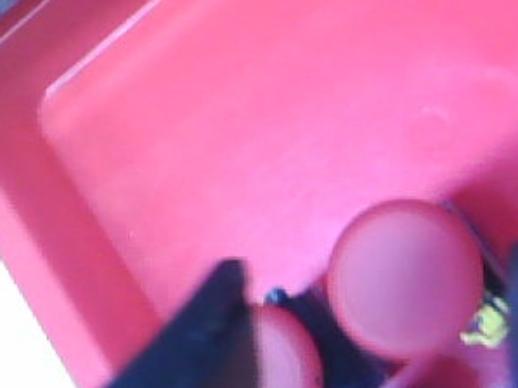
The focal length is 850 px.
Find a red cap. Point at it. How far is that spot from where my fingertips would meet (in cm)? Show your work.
Where the fingertips would meet: at (392, 317), depth: about 11.7 cm
Red cap: at (404, 276), depth: about 20.3 cm
Ahead = object depth - fingertip depth = 20.3 - 11.7 = 8.6 cm
Right of the fingertips: about 0.5 cm
Down from the fingertips: about 1.4 cm
Total distance = sqrt(ahead^2 + right^2 + down^2) = sqrt(8.6^2 + 0.5^2 + 1.4^2) = 8.7 cm
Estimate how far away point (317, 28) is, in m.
0.30
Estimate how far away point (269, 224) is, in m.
0.29
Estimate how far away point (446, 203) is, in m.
0.28
